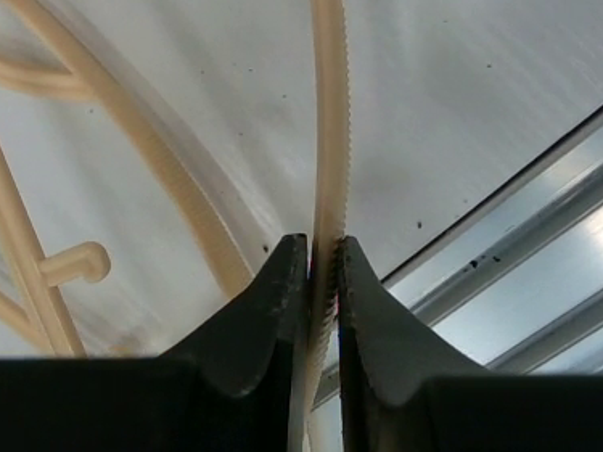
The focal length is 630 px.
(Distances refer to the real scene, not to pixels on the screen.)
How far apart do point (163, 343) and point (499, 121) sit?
0.477ft

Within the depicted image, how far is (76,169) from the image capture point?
223 millimetres

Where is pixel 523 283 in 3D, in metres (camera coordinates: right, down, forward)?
(0.067, 0.017, 0.191)

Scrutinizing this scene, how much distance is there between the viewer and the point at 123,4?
0.20 metres

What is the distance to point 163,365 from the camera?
0.121 ft

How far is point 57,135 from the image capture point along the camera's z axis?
22.0cm

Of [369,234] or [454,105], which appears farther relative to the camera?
[369,234]

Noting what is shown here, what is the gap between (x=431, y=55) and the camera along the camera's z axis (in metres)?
0.17

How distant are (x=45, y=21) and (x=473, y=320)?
16.9 cm

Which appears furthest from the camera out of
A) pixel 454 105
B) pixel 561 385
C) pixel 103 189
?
pixel 103 189

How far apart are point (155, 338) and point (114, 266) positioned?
31 millimetres

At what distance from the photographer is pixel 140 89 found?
204 mm

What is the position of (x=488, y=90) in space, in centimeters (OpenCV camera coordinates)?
(5.3, -3.8, 17.3)

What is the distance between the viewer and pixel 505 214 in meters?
0.18

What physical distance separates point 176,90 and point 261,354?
0.14 m

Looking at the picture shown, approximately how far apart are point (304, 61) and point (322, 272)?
6.8 cm

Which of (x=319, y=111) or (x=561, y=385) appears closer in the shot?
(x=561, y=385)

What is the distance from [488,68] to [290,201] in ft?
0.24

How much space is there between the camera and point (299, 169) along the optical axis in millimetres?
198

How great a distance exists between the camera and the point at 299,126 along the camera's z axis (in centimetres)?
19.3

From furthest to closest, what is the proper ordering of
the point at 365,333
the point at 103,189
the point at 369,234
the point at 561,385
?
the point at 103,189
the point at 369,234
the point at 365,333
the point at 561,385

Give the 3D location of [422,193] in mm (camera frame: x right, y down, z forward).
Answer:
(37, -10, 190)

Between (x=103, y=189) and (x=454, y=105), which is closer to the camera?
(x=454, y=105)
